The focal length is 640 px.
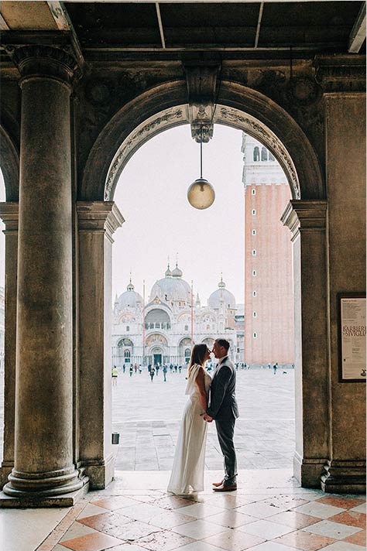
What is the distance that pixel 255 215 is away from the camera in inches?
2813

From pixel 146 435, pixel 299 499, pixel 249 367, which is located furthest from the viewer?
pixel 249 367

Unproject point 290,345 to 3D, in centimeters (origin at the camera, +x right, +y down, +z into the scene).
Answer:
(1178, 770, 7000)

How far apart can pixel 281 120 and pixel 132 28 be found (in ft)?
6.70

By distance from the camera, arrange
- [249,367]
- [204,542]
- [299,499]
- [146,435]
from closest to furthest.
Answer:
[204,542]
[299,499]
[146,435]
[249,367]

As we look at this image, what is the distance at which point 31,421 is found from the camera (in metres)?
6.52

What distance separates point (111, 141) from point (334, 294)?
10.4 ft

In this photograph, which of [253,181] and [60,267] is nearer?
[60,267]

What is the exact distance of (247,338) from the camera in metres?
71.7

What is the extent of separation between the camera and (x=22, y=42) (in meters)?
6.75

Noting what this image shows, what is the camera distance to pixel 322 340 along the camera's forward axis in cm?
735

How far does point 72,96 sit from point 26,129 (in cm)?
90

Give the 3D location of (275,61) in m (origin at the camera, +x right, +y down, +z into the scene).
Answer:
(1.09, -2.55, 7.58)

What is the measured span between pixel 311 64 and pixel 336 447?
4.44 m

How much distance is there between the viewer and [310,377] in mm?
7336

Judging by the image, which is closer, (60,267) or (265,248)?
(60,267)

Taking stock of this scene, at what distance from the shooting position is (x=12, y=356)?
23.8ft

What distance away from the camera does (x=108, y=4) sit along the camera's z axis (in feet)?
21.6

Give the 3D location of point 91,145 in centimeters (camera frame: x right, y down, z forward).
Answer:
(-109, -155, 759)

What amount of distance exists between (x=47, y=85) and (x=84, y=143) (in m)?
0.91

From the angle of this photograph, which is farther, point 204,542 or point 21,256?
point 21,256

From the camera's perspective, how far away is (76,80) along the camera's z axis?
24.2 feet

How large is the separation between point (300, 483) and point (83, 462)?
2.48 meters
